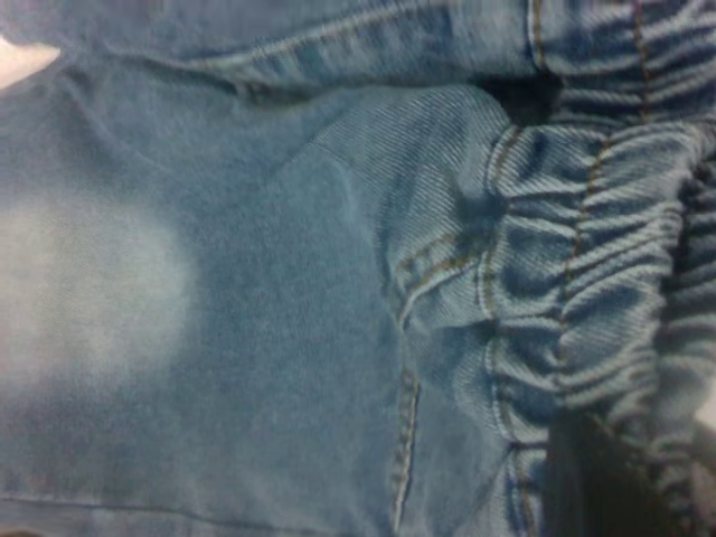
What's the z-distance of the spot at (695, 478) from the camera?
A. 5.0 centimeters
B. 11.0 centimeters

B.

The spot at (596, 455) — depth?
A. 10.4 centimeters
B. 15.6 centimeters

A.

What's the distance between the spot at (695, 478) and the spot at (596, 455)?

1.9 centimeters

i need the depth for the spot at (597, 472)
A. 6.5 centimeters
B. 10.0 centimeters
C. 15.2 centimeters
D. 4.3 centimeters

B.

